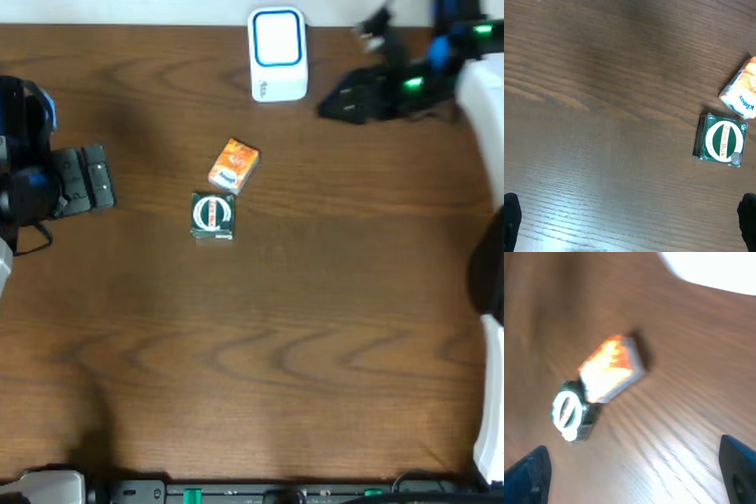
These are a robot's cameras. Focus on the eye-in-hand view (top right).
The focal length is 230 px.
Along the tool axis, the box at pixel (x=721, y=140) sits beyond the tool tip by 19.9 centimeters.
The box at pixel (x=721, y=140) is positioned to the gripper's right.
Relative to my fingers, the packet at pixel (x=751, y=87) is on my right.
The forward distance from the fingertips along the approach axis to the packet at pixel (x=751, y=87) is 23.8 centimeters.
